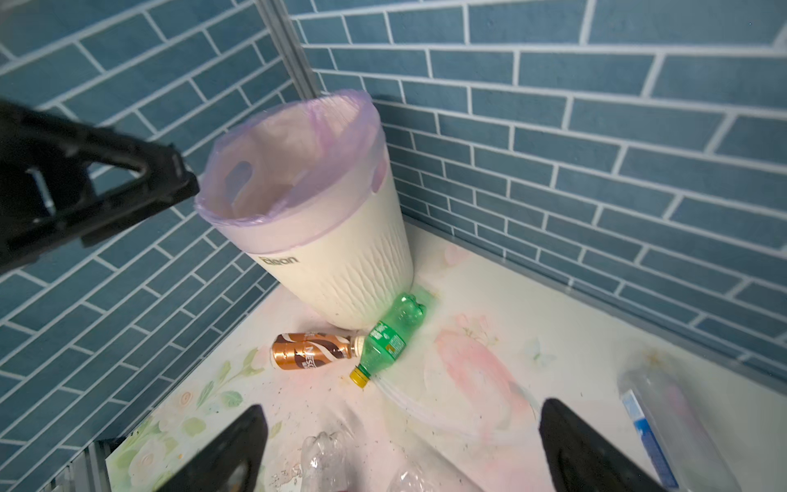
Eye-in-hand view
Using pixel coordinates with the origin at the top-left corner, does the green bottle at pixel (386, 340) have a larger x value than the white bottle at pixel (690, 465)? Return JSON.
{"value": "no"}
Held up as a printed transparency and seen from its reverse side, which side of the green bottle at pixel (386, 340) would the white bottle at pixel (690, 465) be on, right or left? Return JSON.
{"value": "left"}
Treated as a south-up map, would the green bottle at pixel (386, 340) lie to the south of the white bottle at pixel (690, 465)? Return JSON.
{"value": "yes"}
